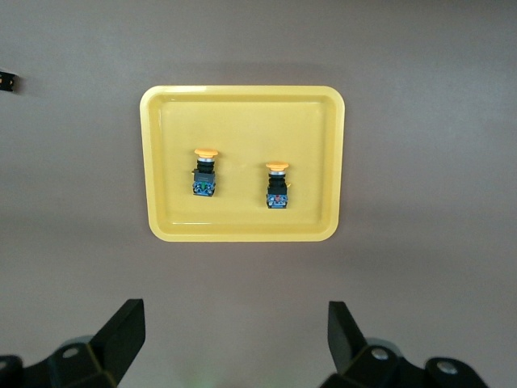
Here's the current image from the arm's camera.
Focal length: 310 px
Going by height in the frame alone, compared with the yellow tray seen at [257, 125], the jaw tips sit lower.
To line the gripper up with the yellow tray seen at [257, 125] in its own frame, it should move 0.4 in to the right and 5.3 in up.
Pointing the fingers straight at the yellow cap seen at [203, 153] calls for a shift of 3.2 in to the left and 3.5 in up.
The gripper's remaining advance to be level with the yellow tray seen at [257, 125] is 15.5 in.
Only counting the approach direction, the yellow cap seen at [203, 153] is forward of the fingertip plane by 14.8 in.
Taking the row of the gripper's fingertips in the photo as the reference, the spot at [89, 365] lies below it.
